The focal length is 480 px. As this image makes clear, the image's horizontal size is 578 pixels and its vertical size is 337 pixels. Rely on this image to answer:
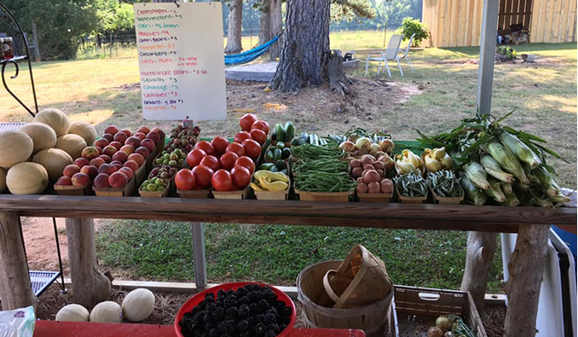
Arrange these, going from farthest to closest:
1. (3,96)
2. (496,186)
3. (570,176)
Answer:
(3,96)
(570,176)
(496,186)

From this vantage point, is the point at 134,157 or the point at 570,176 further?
the point at 570,176

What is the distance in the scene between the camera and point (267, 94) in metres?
8.36

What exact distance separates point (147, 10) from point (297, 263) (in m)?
2.48

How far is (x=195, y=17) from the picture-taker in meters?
3.14

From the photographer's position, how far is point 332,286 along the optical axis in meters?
3.10

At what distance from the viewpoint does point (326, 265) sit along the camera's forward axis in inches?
129

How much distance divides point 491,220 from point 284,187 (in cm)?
107

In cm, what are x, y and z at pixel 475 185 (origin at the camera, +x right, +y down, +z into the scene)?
(97, 9, 250)

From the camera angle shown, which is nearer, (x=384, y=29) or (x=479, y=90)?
(x=479, y=90)

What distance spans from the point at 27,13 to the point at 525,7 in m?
12.5

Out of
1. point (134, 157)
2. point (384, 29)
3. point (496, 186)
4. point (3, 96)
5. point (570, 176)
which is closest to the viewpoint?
point (496, 186)

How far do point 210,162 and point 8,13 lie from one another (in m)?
1.87

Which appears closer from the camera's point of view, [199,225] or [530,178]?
[530,178]

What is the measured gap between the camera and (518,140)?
258 cm

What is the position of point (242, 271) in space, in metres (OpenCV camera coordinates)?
(-0.42, 0.92, 4.24)

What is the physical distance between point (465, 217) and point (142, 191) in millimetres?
1723

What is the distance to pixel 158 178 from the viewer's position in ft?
8.87

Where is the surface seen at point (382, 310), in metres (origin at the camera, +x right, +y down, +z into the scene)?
(0.57, 0.86, 2.91)

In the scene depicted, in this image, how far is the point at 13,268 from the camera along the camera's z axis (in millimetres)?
2755

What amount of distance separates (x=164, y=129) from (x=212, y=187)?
5.78 metres

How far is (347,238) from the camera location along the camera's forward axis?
4.83 meters

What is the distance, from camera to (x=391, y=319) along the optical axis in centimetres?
301
